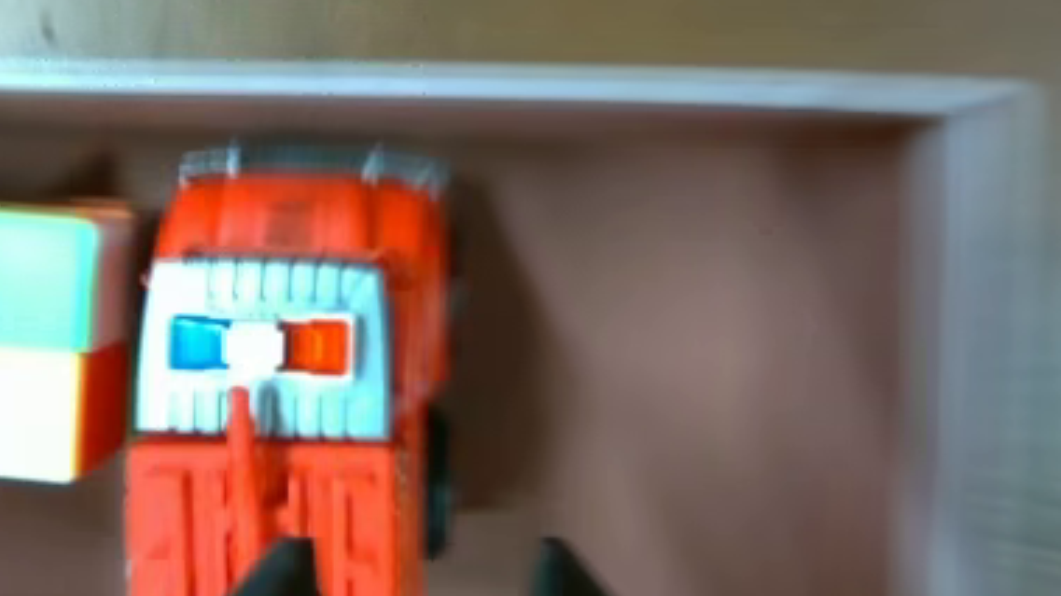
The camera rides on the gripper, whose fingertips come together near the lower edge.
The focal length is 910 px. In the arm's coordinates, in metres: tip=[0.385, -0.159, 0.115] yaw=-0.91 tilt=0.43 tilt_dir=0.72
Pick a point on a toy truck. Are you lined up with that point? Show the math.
Toy truck: at (289, 443)
Going straight down, the gripper lands at: (440, 385)
Offset right in the picture ≈ -0.023 m
Offset up in the picture ≈ 0.003 m
Picture right, in the arm's axes = (cos(yaw), sin(yaw)) = (cos(-0.91), sin(-0.91)) = (0.614, -0.790)
Picture up, in the arm's axes = (-sin(yaw), cos(yaw)) = (0.790, 0.614)
Move = offset right × picture right + offset up × picture up = -0.023 × (0.614, -0.790) + 0.003 × (0.790, 0.614) = (-0.012, 0.020) m
Goal = tip + move = (0.385, -0.159) + (-0.012, 0.020) = (0.373, -0.139) m
Distance to move = √((-0.012)² + 0.020²) = 0.023 m
Lined up (within 0.02 m)? 0.023 ≥ 0.02, so no
